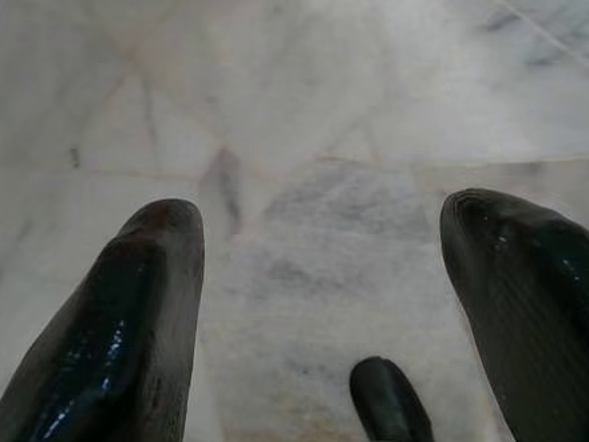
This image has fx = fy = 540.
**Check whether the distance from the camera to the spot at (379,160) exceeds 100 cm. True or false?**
false

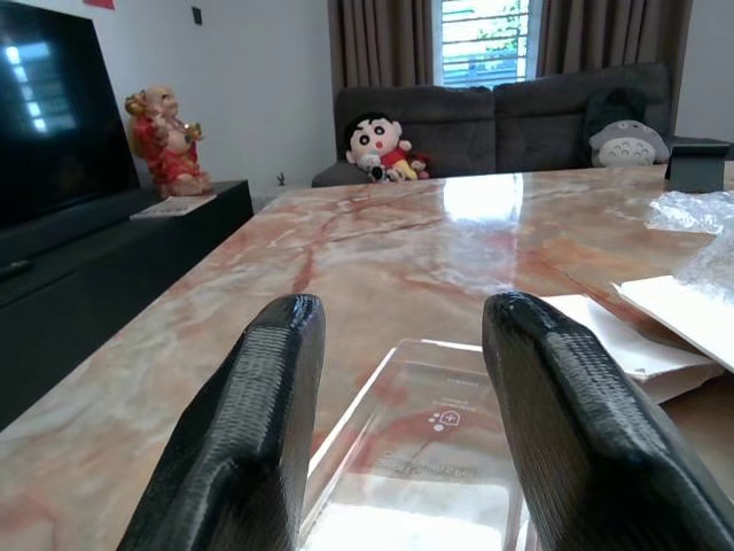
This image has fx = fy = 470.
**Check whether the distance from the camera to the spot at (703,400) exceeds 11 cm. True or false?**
true

